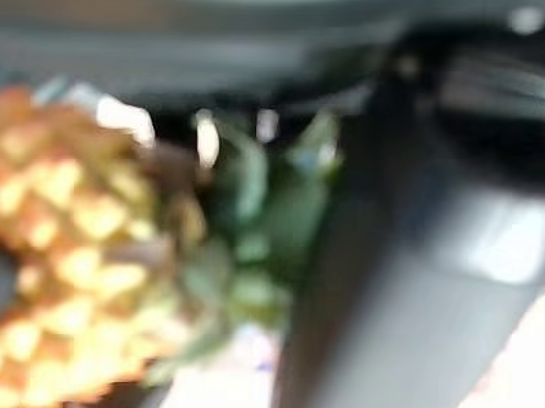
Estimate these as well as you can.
how far away is the point at column 444, row 252 from the camera in this shot 0.062 metres
farther from camera: the point at column 425, row 129 or the point at column 21, row 173? the point at column 21, row 173
distance camera the point at column 492, row 301 0.068 metres
Work out how far the point at column 308, row 84 is from the camera's viewpoint. 0.071 metres
Quick one: depth of the point at column 15, row 196? 0.121 metres
If you stretched a string from the point at column 367, row 193 straight to the point at column 444, row 252, how long would it be? 0.015 metres
Estimate, in the real 3D scene, the distance from the point at column 15, row 196 to the point at column 492, row 301. 0.124 metres
At what distance from the camera does the point at column 367, row 193 appear? 0.068 metres
